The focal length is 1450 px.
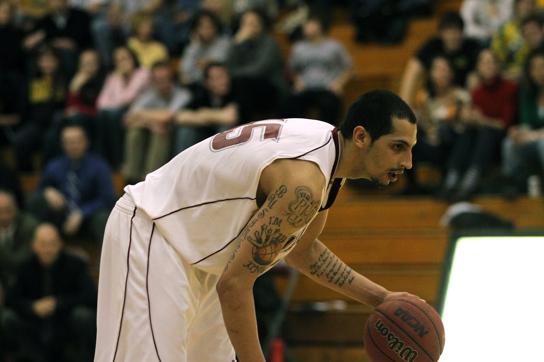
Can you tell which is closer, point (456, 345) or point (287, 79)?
point (456, 345)

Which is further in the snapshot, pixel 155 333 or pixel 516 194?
pixel 516 194

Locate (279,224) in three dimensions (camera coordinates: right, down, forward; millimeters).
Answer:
(29, 172, 5742)

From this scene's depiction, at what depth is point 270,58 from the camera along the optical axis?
1880 cm

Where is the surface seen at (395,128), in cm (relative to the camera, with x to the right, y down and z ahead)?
(51, -22, 606)

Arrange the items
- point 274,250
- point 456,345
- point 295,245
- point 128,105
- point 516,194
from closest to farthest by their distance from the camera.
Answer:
point 274,250, point 295,245, point 456,345, point 516,194, point 128,105

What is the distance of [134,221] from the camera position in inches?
258

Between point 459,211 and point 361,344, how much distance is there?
1820 millimetres

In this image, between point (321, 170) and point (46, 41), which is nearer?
point (321, 170)

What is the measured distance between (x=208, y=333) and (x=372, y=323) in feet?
2.60

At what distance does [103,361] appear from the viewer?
6355 millimetres

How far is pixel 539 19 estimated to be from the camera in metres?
16.3

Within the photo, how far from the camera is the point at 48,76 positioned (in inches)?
839

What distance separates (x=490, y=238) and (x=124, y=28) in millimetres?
12902

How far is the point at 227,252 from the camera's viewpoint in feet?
20.8

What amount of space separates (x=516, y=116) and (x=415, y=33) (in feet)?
16.1

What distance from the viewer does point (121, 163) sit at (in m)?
19.5

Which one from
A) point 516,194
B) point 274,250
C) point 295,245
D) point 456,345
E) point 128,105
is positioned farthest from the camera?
point 128,105

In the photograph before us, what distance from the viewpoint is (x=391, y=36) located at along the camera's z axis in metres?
20.7

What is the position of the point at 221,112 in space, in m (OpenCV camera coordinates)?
(-0.61, -0.83, 17.67)

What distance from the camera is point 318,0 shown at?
22187mm

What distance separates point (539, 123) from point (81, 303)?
16.9ft

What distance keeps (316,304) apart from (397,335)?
29.5 ft
